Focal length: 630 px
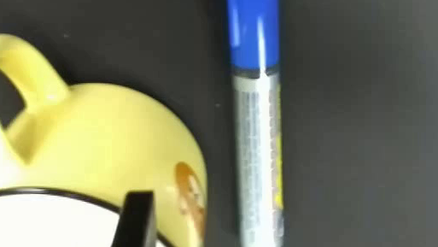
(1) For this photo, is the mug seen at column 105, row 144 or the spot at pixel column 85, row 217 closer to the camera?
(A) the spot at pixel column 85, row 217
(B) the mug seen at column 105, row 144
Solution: (A) the spot at pixel column 85, row 217
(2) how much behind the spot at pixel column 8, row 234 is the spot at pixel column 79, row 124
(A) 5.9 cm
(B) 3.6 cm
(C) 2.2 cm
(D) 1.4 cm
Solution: (B) 3.6 cm
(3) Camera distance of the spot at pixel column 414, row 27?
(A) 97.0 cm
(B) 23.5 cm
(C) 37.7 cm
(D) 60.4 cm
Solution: (B) 23.5 cm
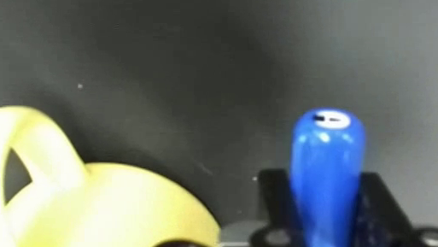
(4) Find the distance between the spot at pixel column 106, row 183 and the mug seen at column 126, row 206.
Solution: 1.7 cm.
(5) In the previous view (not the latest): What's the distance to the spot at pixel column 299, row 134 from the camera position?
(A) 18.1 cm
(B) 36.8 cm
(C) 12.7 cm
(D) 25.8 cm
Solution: (D) 25.8 cm
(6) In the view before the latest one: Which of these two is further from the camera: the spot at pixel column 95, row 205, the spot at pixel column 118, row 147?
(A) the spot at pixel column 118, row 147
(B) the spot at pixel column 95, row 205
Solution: (A) the spot at pixel column 118, row 147
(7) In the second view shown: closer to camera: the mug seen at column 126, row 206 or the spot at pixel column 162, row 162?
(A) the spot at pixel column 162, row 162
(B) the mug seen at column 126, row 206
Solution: (B) the mug seen at column 126, row 206
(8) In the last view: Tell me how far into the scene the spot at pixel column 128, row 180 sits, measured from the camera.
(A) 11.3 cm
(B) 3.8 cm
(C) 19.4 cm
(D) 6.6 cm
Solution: (C) 19.4 cm
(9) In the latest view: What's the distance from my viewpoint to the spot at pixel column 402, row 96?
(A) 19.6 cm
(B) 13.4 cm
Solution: (A) 19.6 cm
